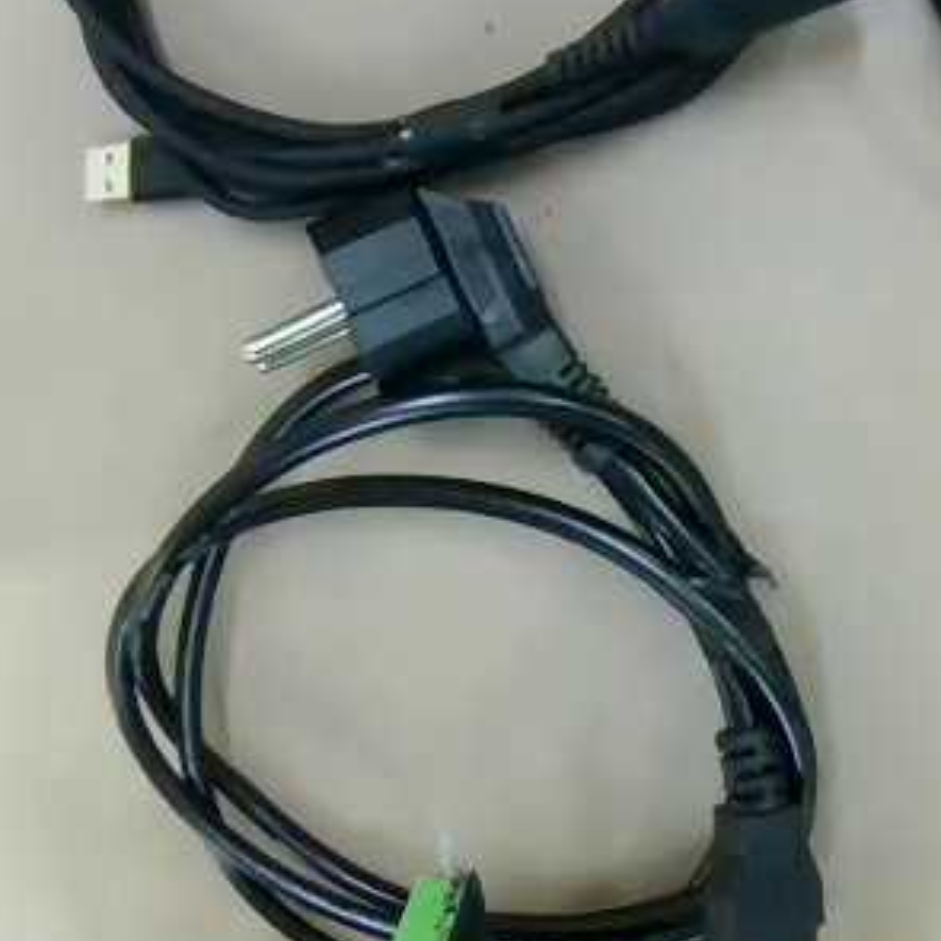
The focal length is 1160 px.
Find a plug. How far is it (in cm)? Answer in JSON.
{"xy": [429, 269], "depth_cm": 19.5}
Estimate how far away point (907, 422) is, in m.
0.211
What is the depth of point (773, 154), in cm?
20.2
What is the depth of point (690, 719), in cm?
24.2
